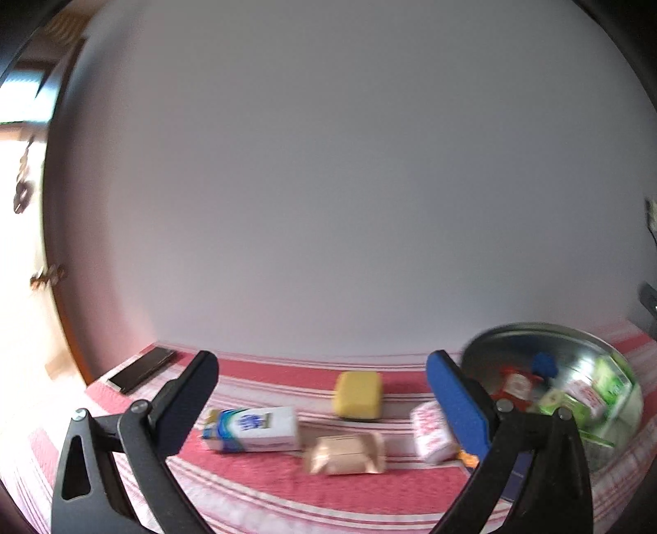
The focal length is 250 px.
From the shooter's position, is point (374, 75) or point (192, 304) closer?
point (374, 75)

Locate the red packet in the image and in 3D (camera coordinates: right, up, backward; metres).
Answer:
(515,384), at (0.210, -0.114, -0.199)

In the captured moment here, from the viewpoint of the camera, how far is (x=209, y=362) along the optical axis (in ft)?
0.314

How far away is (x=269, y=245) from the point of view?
371 mm

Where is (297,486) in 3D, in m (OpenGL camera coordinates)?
(-0.024, -0.187, -0.171)

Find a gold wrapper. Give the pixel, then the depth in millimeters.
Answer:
(346, 454), 189 millimeters

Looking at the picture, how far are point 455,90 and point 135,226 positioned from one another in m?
0.622

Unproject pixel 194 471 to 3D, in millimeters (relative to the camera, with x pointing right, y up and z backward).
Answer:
(-132, -195, -177)

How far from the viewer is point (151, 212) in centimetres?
39.6

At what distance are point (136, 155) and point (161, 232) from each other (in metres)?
0.187

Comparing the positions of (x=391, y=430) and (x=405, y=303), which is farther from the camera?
(x=405, y=303)

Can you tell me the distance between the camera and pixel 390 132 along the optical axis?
28.7 cm

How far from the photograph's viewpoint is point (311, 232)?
353mm

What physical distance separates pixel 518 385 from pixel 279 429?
0.855 ft

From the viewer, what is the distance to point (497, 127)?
24.5 cm

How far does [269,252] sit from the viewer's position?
373mm

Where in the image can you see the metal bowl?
(546, 330)

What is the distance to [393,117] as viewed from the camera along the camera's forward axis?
0.911 feet

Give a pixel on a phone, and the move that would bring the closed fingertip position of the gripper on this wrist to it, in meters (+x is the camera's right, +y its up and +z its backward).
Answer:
[141,369], offset (-0.328, -0.127, -0.216)

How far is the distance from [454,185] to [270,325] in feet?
1.156

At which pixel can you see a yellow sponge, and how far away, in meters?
[357,396], 0.261 meters
